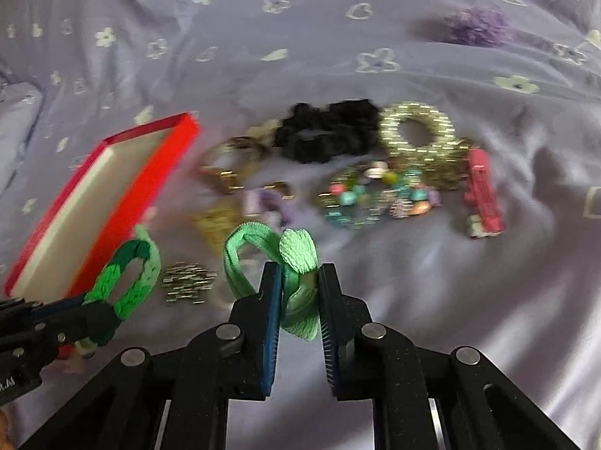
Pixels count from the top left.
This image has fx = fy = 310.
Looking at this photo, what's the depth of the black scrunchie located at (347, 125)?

approximately 9.1 inches

